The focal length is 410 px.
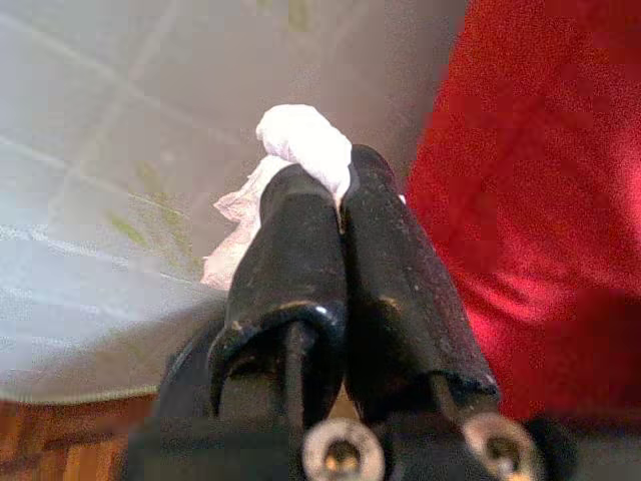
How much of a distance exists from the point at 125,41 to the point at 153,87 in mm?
33

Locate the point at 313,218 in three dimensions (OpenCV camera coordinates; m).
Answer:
(-0.001, -0.002, 0.063)

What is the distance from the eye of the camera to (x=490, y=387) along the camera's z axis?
0.069 m

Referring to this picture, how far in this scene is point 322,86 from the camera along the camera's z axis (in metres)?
0.289

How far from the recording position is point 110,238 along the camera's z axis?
1.313ft

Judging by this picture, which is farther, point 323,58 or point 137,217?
point 137,217

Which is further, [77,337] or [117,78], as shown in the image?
[77,337]

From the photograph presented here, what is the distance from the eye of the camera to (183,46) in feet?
0.847

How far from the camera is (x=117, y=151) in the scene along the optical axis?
1.046 feet

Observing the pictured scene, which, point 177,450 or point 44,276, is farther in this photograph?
point 44,276

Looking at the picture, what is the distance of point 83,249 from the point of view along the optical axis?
16.09 inches

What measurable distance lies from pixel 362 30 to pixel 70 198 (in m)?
0.281

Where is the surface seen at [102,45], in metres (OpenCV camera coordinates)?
(-0.135, -0.117, 0.252)

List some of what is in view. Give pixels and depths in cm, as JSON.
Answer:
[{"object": "crumpled white tissue", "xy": [301, 141], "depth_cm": 7.9}]

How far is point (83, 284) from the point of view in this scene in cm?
45.9

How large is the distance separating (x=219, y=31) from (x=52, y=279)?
35.1 cm

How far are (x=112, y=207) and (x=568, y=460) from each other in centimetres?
38.7

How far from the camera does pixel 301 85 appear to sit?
0.287 m
